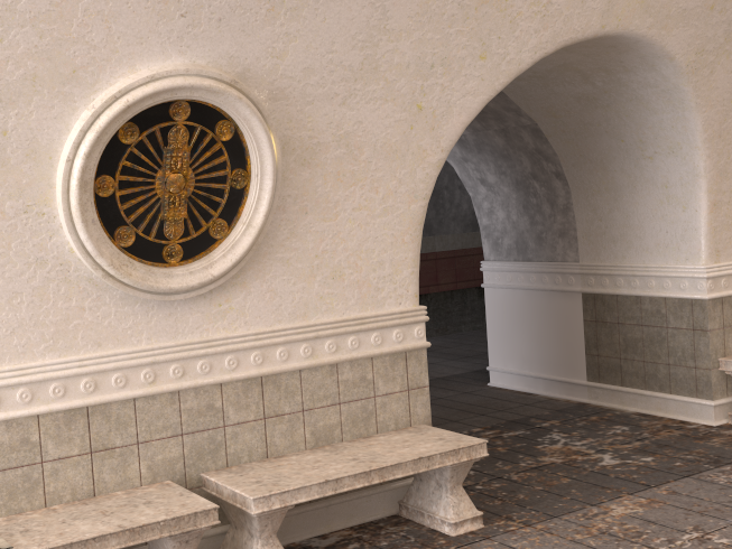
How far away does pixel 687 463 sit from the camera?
6.79m

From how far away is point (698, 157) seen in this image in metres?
7.47

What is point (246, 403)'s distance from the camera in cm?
552

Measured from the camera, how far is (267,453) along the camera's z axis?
18.4 ft

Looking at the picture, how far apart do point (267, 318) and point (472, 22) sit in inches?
80.5

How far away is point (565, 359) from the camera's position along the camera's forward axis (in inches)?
355

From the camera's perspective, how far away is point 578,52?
693 cm

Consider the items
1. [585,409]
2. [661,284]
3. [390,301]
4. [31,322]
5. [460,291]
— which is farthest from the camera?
[460,291]

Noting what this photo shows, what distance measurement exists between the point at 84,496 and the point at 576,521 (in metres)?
2.74

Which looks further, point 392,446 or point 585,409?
point 585,409

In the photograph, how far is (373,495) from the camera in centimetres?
601

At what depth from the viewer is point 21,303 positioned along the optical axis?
4.79 m

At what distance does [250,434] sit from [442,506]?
1.18 m

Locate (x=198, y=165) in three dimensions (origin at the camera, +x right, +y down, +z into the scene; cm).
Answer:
(-94, -62, 556)

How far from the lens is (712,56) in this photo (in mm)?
6980

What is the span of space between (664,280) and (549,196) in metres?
1.37

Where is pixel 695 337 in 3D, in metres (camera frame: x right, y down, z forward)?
(2.54, 0.49, 7.82)

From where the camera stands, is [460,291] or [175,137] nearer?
[175,137]

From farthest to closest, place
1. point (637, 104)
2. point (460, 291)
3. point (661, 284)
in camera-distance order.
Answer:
point (460, 291) → point (661, 284) → point (637, 104)

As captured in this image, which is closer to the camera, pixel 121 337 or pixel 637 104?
pixel 121 337

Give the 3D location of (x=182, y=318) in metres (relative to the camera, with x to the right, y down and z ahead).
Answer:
(-0.98, 0.24, 5.28)

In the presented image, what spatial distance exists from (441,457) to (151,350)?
1683 mm

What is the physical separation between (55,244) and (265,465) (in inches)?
65.2
